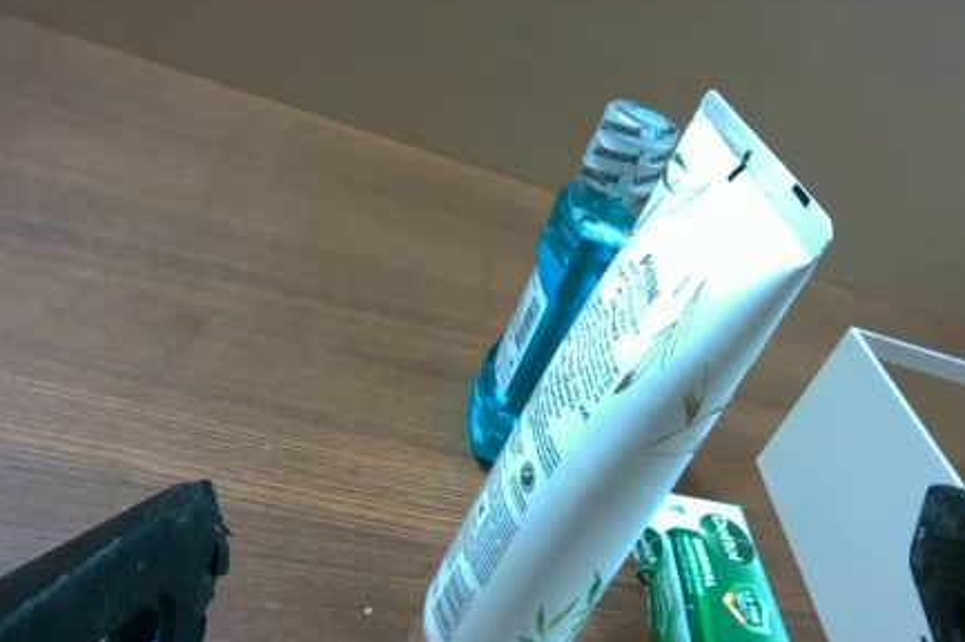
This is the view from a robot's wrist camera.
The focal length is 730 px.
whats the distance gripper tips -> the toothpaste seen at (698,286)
2.7 inches.

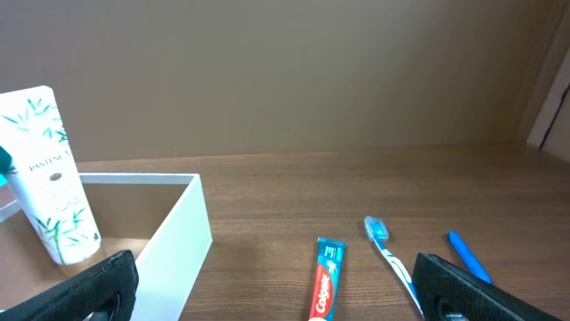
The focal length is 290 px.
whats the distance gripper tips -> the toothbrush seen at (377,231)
12.2 inches.

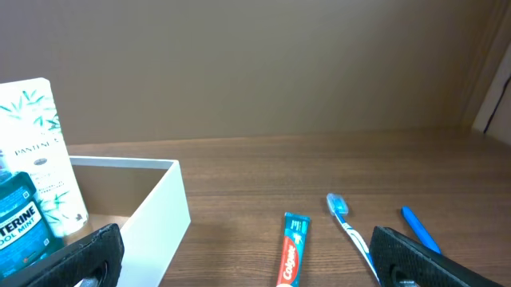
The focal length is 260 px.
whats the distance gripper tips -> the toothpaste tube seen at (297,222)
10.6 inches.

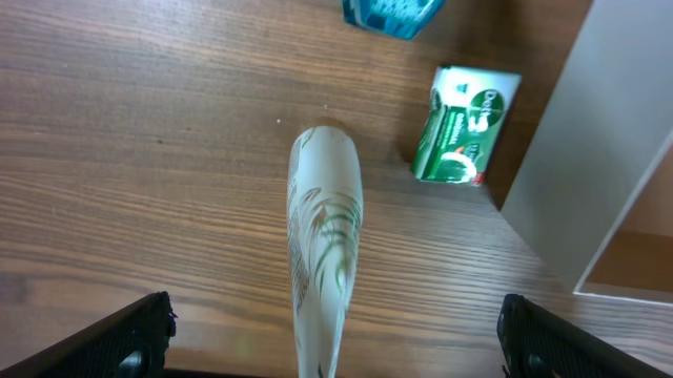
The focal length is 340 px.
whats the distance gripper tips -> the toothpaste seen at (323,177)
2.6 inches.

